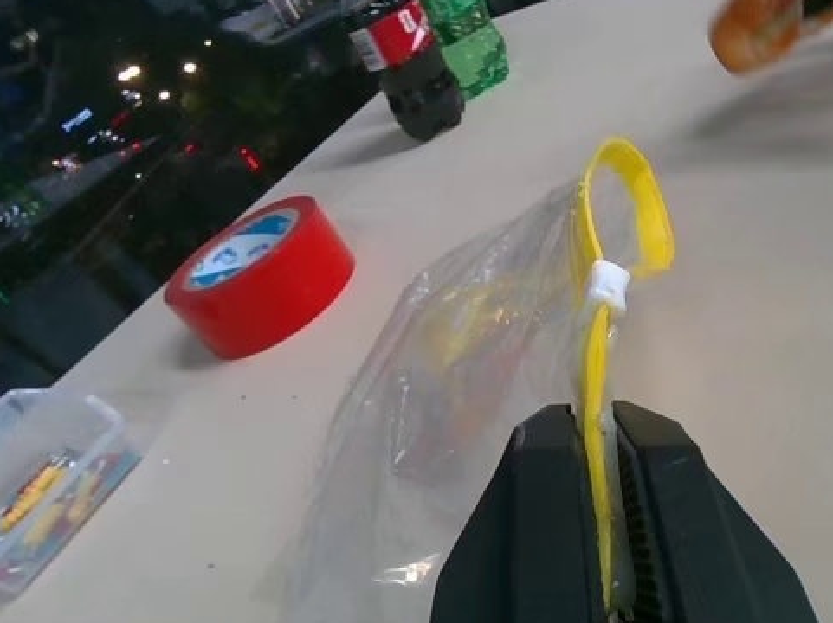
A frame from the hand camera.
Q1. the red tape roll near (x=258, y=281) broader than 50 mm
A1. Yes.

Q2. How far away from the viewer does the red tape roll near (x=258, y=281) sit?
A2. 37.9 cm from the camera.

